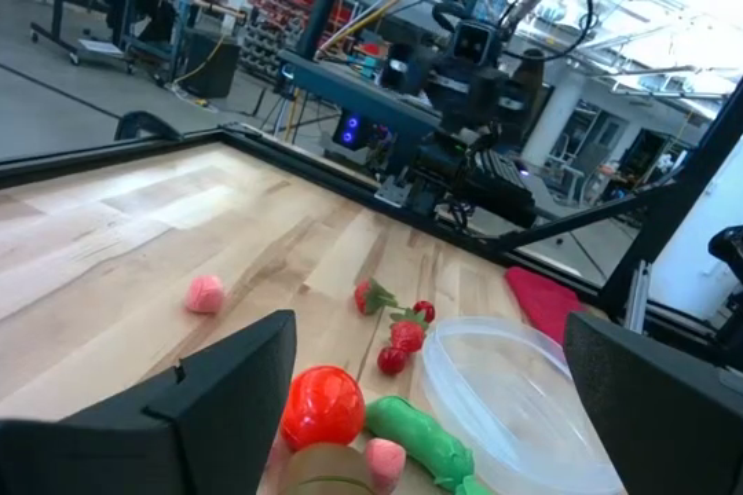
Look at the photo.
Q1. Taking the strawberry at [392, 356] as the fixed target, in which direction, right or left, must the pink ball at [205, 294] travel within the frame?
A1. Right

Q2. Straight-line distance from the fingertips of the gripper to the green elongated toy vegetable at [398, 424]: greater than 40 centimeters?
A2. No

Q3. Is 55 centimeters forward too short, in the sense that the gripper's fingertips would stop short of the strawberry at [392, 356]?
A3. No

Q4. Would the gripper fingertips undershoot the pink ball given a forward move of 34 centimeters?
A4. No

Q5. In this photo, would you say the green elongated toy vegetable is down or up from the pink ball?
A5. Down

